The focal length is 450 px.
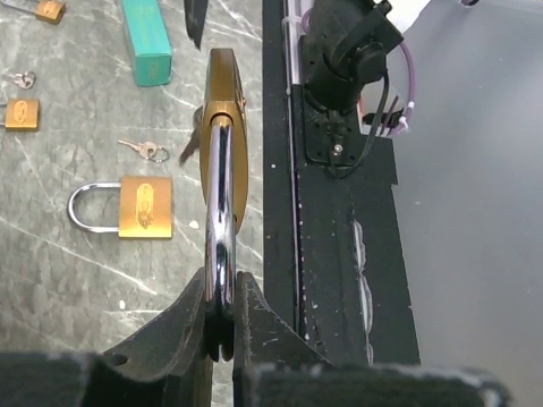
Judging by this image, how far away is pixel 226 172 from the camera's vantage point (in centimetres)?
13.6

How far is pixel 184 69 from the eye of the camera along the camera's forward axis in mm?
543

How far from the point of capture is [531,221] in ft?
1.825

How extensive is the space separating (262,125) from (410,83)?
22.5 centimetres

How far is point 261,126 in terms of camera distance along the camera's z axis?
0.531m

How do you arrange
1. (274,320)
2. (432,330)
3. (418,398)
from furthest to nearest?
(432,330)
(274,320)
(418,398)

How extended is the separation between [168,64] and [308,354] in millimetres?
475

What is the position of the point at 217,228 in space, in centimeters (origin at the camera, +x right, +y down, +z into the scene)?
(-1.6, 0.7, 12.7)

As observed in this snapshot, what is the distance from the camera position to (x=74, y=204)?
1.413 feet

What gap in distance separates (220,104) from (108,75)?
1.389ft

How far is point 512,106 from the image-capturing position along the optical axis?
65.0cm

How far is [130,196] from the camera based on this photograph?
1.417 feet

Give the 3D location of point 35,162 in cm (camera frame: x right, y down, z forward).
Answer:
(-24.1, -4.2, 44.1)

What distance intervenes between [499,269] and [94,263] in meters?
0.437

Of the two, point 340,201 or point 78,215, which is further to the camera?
point 340,201

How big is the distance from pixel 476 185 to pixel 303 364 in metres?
0.548

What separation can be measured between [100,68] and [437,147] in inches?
16.61

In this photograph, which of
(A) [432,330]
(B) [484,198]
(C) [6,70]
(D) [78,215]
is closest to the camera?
(D) [78,215]

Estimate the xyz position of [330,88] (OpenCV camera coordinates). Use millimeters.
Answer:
(67, -130, 519)

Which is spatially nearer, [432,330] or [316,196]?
[432,330]

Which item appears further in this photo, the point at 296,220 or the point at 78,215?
the point at 296,220

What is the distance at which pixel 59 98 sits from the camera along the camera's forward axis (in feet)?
1.586

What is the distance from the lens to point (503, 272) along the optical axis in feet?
1.675
